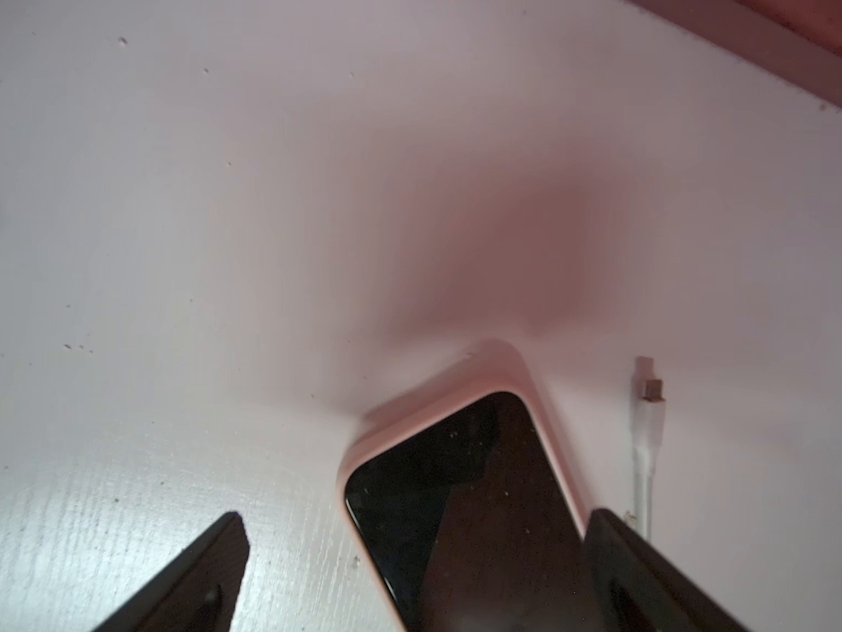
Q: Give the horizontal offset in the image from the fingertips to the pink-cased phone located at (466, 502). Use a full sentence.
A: Compared with the fingertips, the pink-cased phone located at (466, 502) sits off to the side by 2.0 centimeters to the right.
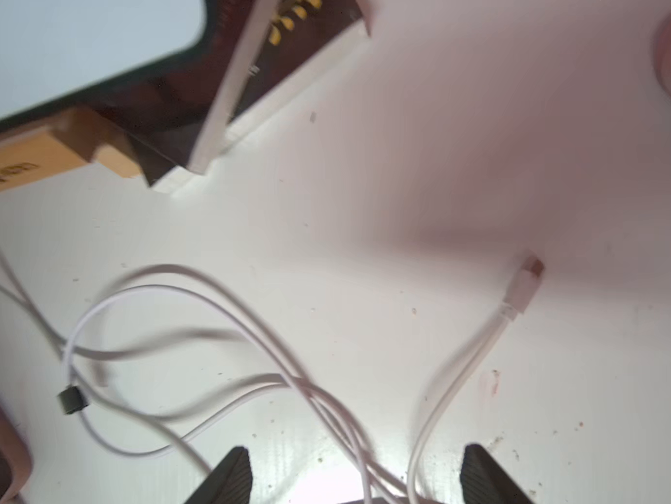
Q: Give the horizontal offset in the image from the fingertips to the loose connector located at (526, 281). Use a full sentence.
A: Compared with the fingertips, the loose connector located at (526, 281) sits off to the side by 8.3 centimeters to the right.
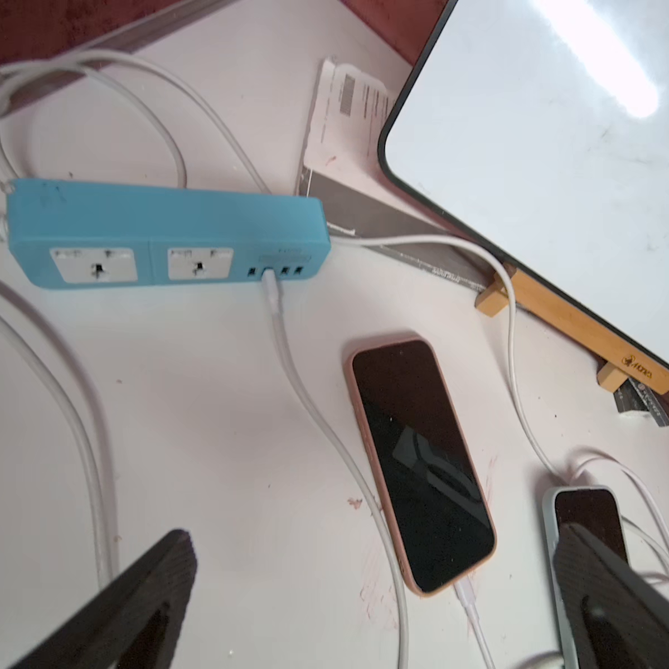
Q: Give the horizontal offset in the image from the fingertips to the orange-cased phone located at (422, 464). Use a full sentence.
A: Compared with the fingertips, the orange-cased phone located at (422, 464) sits off to the side by 3.2 centimeters to the right.
